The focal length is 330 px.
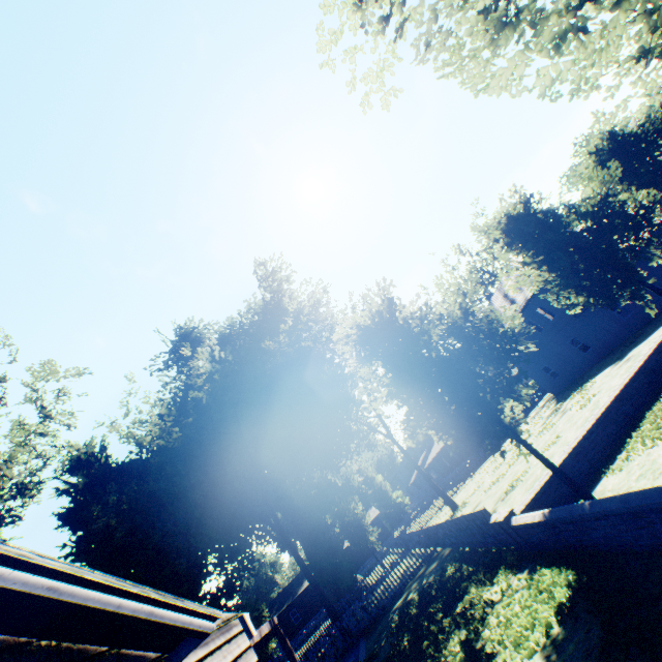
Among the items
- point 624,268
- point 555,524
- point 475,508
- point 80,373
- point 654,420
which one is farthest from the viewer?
point 80,373

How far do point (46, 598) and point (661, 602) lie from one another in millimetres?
6615

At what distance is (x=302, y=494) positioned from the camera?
2712 inches

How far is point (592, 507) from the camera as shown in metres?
5.61

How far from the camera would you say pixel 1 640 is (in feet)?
7.70

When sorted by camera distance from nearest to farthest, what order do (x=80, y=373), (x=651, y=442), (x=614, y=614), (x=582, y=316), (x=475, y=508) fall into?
(x=614, y=614)
(x=651, y=442)
(x=475, y=508)
(x=80, y=373)
(x=582, y=316)

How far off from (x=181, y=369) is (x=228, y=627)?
3974 centimetres

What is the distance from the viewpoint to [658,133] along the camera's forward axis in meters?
12.3

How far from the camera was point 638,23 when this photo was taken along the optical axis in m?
2.34

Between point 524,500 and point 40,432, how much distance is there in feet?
82.4

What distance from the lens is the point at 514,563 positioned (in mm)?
8672

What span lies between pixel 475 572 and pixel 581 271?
10.5 meters

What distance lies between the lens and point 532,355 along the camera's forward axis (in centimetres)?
3216

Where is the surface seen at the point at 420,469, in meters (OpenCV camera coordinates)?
(7.33, 11.31, 27.11)

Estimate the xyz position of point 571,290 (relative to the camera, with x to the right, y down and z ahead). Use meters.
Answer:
(8.12, -1.38, 11.17)

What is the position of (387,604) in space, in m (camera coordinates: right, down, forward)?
(2.95, 14.34, 17.34)

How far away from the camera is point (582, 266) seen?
11.0 m

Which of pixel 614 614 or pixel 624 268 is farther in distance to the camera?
pixel 624 268

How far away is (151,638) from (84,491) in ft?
104

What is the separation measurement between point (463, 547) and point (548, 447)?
6647 millimetres

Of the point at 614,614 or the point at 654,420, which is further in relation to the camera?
the point at 654,420

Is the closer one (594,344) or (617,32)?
(617,32)

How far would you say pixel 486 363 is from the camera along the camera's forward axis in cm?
823
